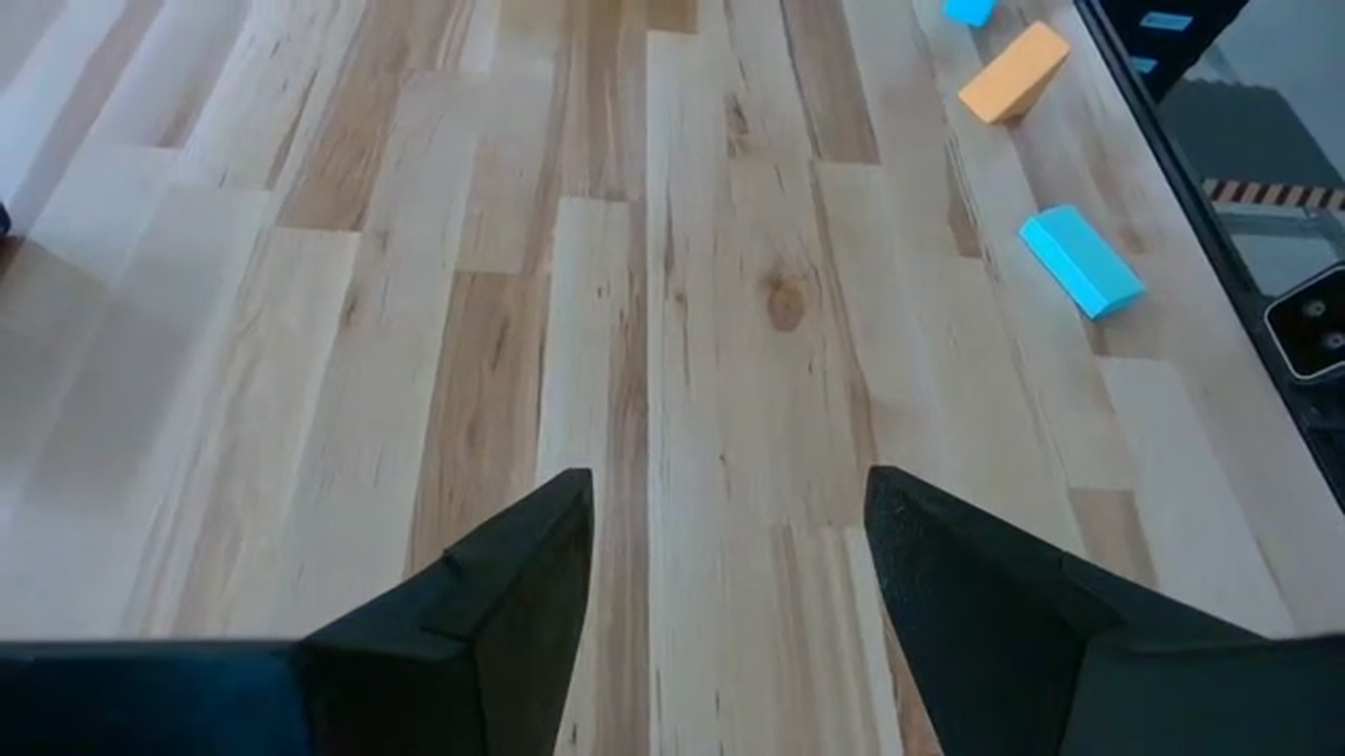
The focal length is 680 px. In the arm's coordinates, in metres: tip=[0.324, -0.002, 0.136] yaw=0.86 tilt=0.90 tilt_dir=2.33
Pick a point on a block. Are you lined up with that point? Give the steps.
Block: at (1072, 250)
Where the gripper would land, going straight down: (654, 662)
Gap right in the image ≈ 0.212 m
Gap up in the image ≈ 0.200 m
Image right, in the arm's axes = (cos(yaw), sin(yaw)) = (cos(0.86), sin(0.86)) = (0.652, 0.758)
Image up, in the arm's axes = (-sin(yaw), cos(yaw)) = (-0.758, 0.652)
Move = gap right * image right + gap up * image up = 0.212 * (0.652, 0.758) + 0.200 * (-0.758, 0.652) = (-0.013, 0.291) m
Target = tip + move = (0.324, -0.002) + (-0.013, 0.291) = (0.311, 0.289) m
Distance to move = sqrt((-0.013)^2 + 0.291^2) = 0.291 m
Lined up (within 0.02 m)? 0.291 >= 0.02, so no
